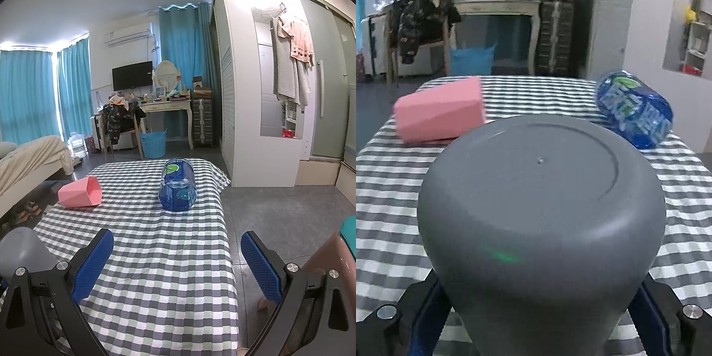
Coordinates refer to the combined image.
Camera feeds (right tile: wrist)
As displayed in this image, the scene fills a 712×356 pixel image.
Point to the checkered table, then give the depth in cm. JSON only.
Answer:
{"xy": [708, 237], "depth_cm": 19.3}

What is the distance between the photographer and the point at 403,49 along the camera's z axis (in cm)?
143.8

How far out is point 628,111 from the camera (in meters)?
0.277

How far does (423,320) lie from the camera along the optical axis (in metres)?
0.073

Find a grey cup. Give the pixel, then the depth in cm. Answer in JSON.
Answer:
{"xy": [540, 231], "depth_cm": 5.7}

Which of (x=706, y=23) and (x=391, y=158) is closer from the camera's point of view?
(x=391, y=158)

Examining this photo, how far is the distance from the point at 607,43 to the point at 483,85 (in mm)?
1230

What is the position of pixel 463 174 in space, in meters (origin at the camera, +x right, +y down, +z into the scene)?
(-0.018, -0.001, 0.070)

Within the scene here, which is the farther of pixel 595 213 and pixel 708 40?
pixel 708 40

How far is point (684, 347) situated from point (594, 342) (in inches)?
1.24

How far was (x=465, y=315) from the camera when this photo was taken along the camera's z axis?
0.079m

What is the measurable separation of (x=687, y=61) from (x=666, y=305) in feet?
4.631

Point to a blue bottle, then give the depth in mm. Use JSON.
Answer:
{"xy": [633, 109], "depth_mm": 273}

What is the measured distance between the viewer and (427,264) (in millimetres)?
164

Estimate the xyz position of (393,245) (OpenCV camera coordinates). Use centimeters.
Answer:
(-9.8, 4.6, 17.3)

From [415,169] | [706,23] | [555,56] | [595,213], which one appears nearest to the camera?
[595,213]

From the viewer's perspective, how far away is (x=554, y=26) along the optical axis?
6.610 feet

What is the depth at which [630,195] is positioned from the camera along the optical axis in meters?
0.066

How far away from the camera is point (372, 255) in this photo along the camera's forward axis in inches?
6.42

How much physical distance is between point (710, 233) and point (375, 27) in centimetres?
278.0

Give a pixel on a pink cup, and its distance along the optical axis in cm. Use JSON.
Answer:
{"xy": [440, 112], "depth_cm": 26.2}
